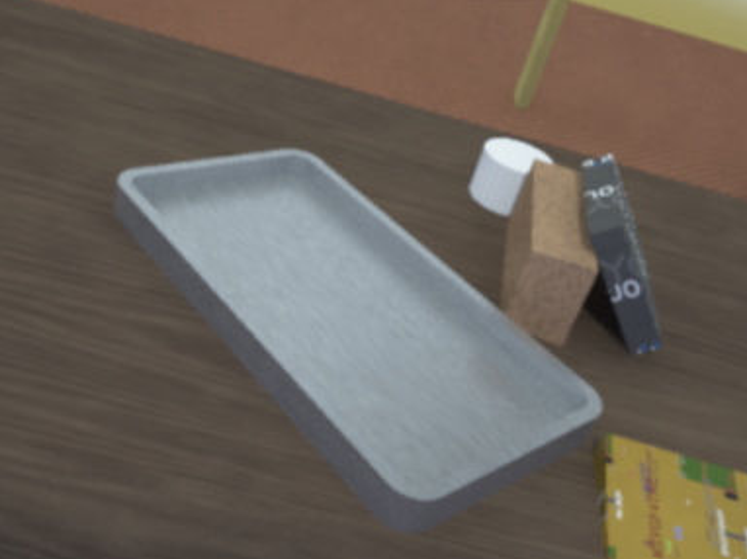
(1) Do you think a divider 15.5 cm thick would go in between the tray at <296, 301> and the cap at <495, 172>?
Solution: nope
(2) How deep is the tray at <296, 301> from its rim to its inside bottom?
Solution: 1.1 cm
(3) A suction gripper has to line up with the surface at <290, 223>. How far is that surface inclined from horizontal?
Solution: 0°
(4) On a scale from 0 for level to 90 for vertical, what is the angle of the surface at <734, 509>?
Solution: 11°
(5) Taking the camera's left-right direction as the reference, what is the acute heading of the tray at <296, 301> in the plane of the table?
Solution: 50°
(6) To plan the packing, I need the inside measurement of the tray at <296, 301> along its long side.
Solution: 21.4 cm
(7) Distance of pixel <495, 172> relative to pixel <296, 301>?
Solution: 18.1 cm
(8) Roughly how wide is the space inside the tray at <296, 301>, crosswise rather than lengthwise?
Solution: 10.7 cm
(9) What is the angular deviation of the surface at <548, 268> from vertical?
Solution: 1°
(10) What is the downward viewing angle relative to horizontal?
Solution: 33°
